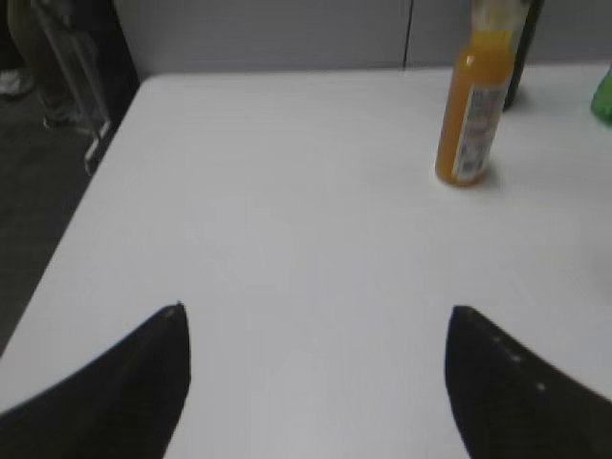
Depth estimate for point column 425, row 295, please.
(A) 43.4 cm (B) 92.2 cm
A
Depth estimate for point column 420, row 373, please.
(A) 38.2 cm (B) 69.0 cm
A
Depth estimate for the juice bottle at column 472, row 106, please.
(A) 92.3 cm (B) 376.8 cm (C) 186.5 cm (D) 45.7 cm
D
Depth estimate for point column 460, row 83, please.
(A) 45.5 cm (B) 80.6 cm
A
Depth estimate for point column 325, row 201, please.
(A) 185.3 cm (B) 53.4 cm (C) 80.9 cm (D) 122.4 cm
B
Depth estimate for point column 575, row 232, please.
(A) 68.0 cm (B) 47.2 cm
B
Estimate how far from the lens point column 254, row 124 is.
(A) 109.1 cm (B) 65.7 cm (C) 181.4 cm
B
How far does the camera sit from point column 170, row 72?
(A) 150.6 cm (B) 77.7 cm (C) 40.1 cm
B
